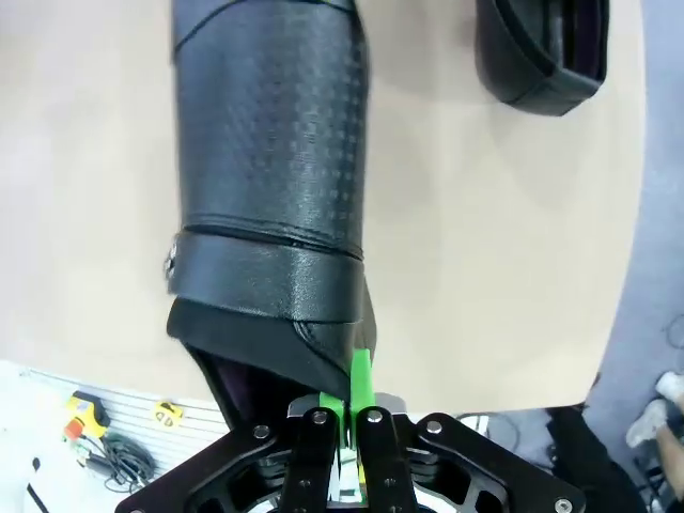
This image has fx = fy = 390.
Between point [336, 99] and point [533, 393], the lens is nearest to point [336, 99].
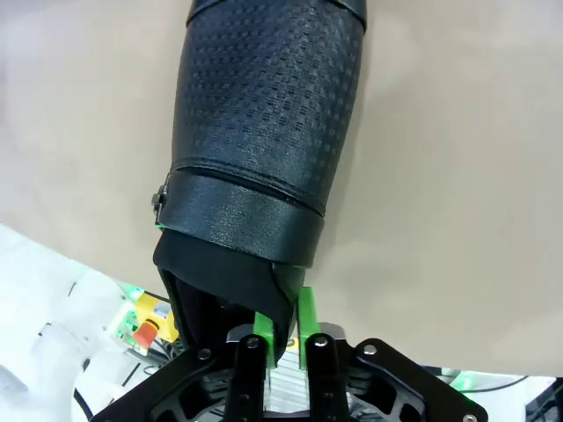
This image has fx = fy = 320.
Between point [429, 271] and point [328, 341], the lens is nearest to point [328, 341].
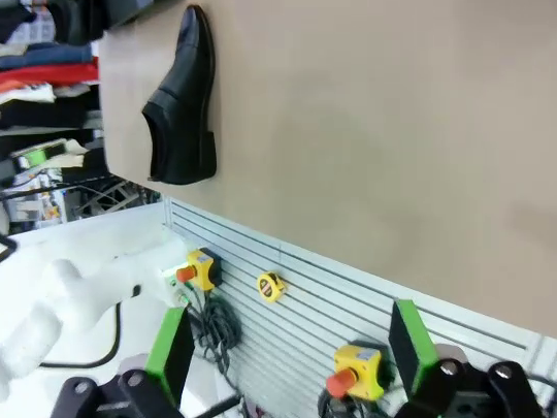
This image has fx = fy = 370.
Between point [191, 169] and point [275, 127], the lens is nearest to point [275, 127].
